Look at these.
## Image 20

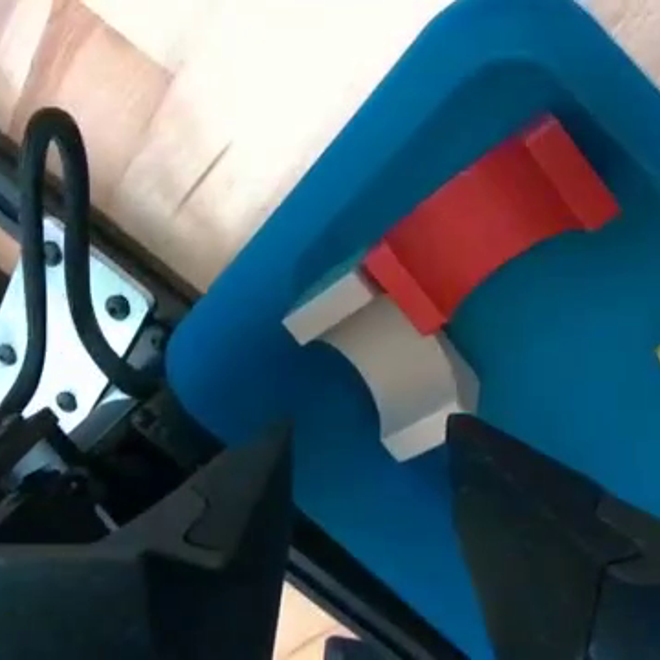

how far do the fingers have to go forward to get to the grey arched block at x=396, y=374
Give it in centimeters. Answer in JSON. {"result_cm": 6.9}
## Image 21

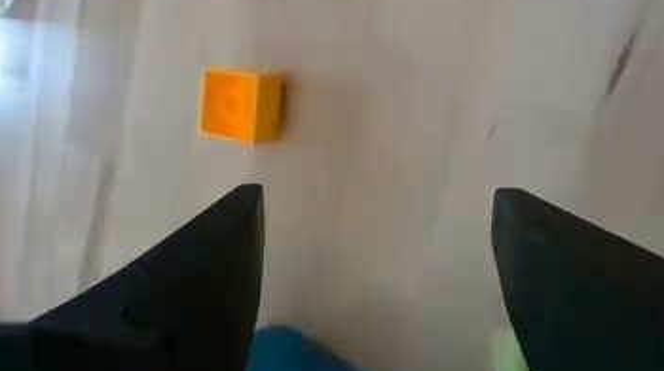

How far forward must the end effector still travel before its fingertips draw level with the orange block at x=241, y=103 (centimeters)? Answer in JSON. {"result_cm": 16.4}
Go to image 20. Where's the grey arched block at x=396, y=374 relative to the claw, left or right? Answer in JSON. {"result": "right"}
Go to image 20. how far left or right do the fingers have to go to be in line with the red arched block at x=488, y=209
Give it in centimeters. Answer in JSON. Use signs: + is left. {"left_cm": -3.9}
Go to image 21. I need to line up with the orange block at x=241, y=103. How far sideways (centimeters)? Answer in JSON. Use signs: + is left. {"left_cm": 4.0}
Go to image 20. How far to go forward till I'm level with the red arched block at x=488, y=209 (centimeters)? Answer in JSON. {"result_cm": 6.1}
